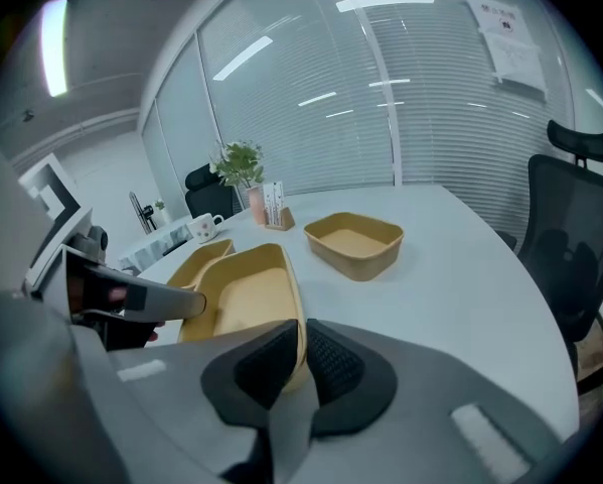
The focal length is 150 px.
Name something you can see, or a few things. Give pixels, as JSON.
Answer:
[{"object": "white table", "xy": [453, 289]}]

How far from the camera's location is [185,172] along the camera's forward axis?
136.5 centimetres

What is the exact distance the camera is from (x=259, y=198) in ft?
1.651

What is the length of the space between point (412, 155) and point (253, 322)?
80.5cm

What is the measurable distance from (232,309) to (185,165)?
1863 millimetres

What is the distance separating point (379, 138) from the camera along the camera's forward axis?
1.845ft

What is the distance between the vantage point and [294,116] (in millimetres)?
670

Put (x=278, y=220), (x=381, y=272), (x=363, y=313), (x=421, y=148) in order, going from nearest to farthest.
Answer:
(x=363, y=313) < (x=381, y=272) < (x=278, y=220) < (x=421, y=148)

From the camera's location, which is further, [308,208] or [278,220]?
[308,208]

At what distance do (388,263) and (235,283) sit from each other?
215mm

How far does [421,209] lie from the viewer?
0.352 metres

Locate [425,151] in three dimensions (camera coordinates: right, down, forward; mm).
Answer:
(532, -390, 493)

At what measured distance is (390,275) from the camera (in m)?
0.194

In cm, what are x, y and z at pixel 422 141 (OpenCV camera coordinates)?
(51.3, -42.9, 47.8)

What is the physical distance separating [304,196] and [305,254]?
56.6 cm

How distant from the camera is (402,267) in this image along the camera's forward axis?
7.85 inches

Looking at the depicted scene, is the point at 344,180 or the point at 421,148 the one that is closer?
the point at 421,148

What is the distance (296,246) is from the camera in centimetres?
33.0
